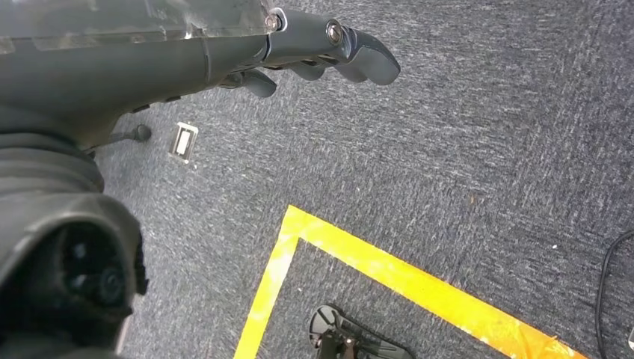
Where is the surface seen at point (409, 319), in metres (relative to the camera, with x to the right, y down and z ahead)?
(0.161, 0.250, 0.563)

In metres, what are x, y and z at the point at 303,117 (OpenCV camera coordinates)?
(-0.033, -0.134, 0.735)

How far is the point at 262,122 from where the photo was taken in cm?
80.5

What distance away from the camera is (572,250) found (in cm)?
45.8

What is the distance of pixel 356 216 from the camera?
2.086 ft

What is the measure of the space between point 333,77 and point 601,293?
58.1 centimetres

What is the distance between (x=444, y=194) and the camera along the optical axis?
559 mm

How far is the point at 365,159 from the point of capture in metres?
0.64

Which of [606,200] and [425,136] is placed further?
[425,136]

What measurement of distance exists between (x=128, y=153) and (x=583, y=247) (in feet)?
4.20

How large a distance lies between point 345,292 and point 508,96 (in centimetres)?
45.4

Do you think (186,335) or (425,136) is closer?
(425,136)

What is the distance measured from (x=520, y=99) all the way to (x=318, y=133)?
37.9 cm

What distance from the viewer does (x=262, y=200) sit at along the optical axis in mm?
774

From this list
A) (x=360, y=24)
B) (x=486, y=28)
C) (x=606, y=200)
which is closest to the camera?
(x=606, y=200)

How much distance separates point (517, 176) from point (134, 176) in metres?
1.13

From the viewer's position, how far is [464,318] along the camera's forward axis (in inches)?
20.46

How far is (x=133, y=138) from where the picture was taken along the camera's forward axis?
43.81 inches

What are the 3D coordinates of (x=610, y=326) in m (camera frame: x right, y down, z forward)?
(0.392, 0.200, 0.428)

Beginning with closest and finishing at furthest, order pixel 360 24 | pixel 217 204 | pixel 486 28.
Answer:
pixel 486 28 → pixel 360 24 → pixel 217 204

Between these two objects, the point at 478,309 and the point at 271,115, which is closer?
the point at 478,309

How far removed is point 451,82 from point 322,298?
18.91 inches

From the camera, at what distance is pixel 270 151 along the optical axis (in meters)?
0.78
